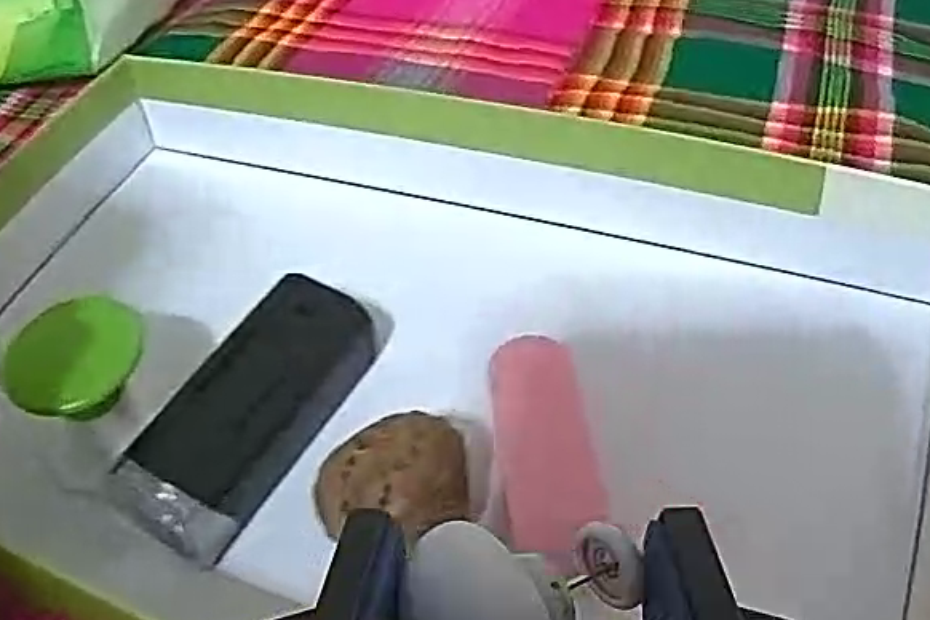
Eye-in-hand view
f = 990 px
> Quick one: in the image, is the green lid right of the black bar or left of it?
Left
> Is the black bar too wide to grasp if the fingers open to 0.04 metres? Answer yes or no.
No
